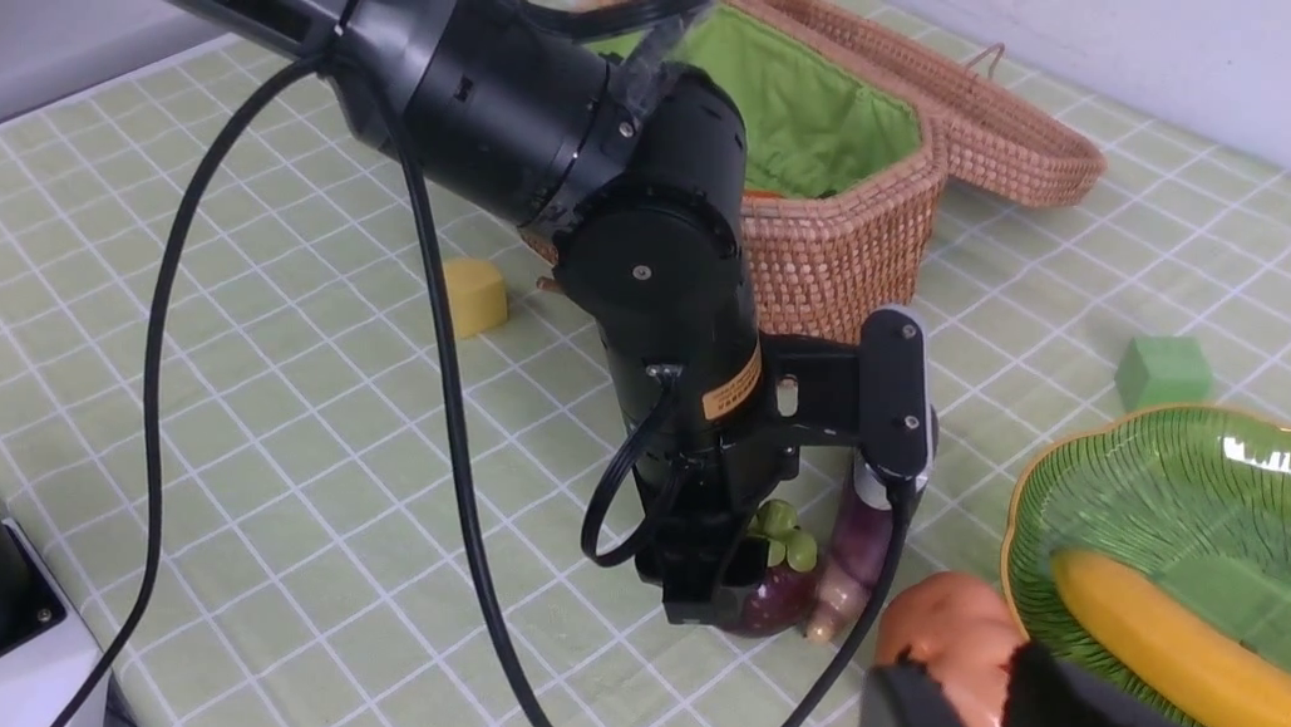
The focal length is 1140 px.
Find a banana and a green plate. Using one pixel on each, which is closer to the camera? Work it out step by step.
Banana: pixel (1220, 682), depth ≈ 47.6 cm
Green plate: pixel (1164, 491), depth ≈ 60.1 cm
Compare the depths: 47.6 < 60.1
Closer to the camera: banana
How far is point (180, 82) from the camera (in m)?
0.965
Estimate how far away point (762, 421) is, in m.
0.452
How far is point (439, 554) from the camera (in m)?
0.613
